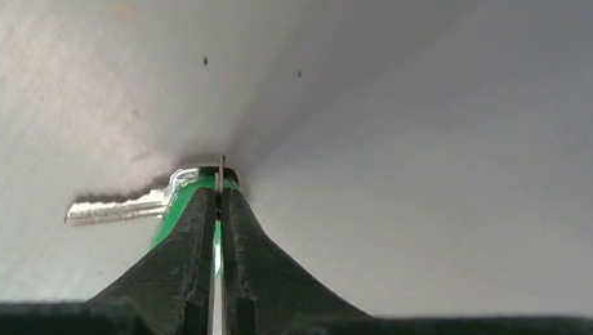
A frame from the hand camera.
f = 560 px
The spot at pixel x=35, y=18 is at a depth of 129 mm.
The distance separating the spot at pixel x=565, y=188 and the spot at pixel x=549, y=246 is roughly 21 mm.
A straight line from the spot at pixel x=66, y=293 to the spot at pixel x=35, y=18 would be 90 mm long.
In the comparison between the spot at pixel x=558, y=98 and the spot at pixel x=534, y=260, the closer to the camera is the spot at pixel x=558, y=98.
The direct distance between the spot at pixel x=534, y=260 and the spot at pixel x=558, y=98 works out to 56 mm.
The distance between the lens and the spot at pixel x=549, y=246 is 183 mm.
The camera's distance to the spot at pixel x=565, y=188 comes out to 173 mm.
The camera is separated from the spot at pixel x=66, y=293 by 173 mm.
